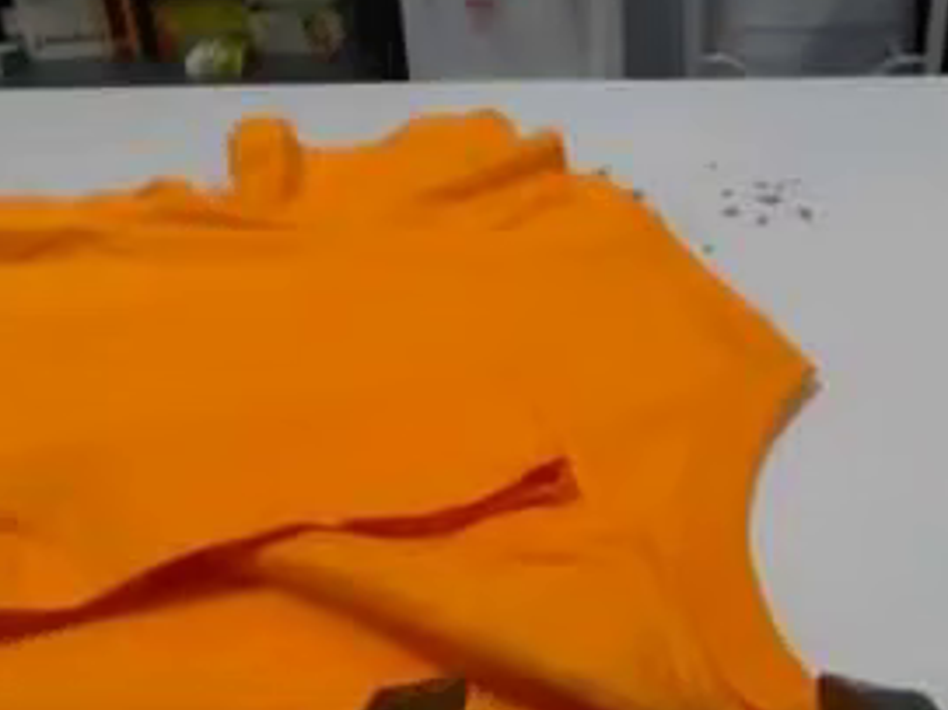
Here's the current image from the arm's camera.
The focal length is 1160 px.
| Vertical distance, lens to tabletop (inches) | 7 |
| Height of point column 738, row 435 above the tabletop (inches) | 0 |
